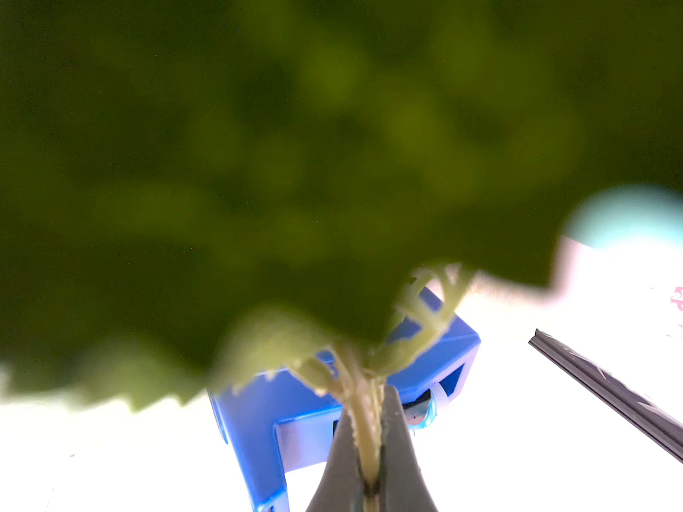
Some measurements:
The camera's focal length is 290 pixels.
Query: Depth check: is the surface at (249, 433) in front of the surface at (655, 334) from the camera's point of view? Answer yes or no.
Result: yes
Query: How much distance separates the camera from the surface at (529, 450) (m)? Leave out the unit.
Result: 0.539
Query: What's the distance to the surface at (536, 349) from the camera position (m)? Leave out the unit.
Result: 0.637
